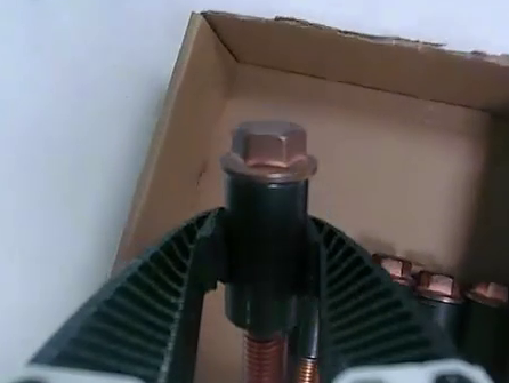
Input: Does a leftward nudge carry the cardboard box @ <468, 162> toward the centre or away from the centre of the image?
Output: Toward the centre.
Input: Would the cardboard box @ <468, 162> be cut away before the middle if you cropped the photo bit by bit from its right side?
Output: Yes.
